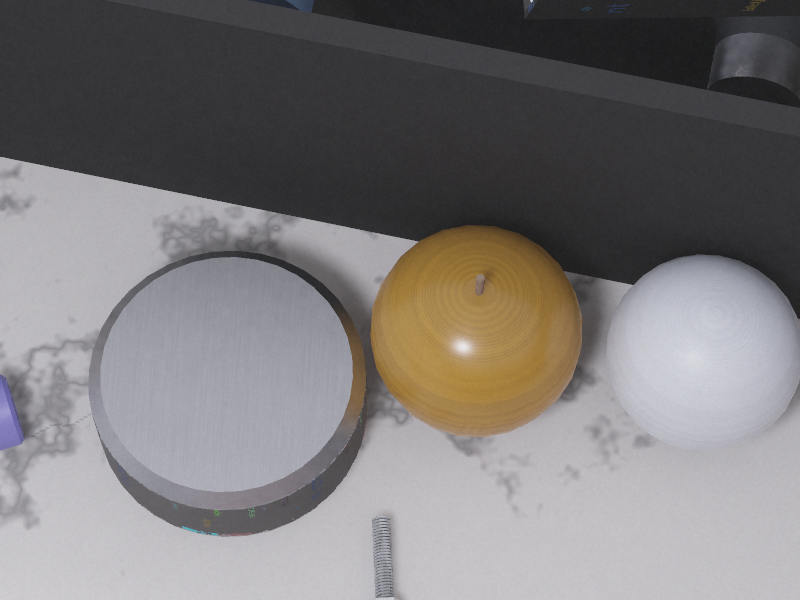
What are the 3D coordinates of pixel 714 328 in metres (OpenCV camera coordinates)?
(0.093, 0.008, 0.712)

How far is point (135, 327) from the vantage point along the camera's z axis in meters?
0.739

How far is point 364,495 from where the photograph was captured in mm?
755

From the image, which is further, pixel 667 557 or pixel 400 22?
pixel 400 22

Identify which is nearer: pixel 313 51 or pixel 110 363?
pixel 313 51

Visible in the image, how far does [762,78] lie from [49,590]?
0.270 m

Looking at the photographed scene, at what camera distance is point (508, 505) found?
754mm

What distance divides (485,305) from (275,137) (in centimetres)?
8.7

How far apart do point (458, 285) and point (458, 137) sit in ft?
0.144

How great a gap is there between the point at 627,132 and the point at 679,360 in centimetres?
7.2

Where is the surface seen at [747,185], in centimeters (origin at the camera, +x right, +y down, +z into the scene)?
(10.1, -3.3, 70.4)

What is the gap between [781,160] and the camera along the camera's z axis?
2.248 feet

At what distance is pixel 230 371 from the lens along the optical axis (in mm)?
734

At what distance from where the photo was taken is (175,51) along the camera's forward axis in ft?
2.317

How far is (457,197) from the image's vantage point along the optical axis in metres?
0.753

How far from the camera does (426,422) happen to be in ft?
2.419

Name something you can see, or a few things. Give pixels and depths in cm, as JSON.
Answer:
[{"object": "ball", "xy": [704, 352], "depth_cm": 71.2}, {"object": "can", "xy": [229, 393], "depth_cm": 73.1}]
